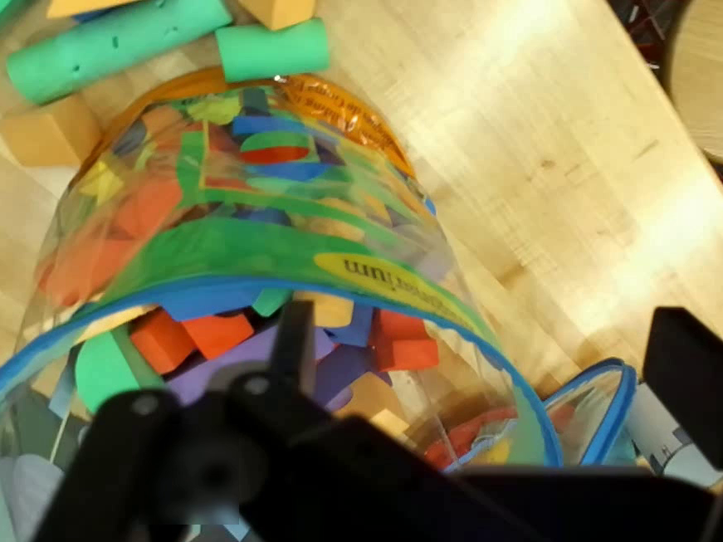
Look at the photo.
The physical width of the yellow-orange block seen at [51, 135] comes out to 4 centimetres.
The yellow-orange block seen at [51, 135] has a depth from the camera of 40 centimetres.
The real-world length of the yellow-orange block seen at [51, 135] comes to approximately 7 centimetres.
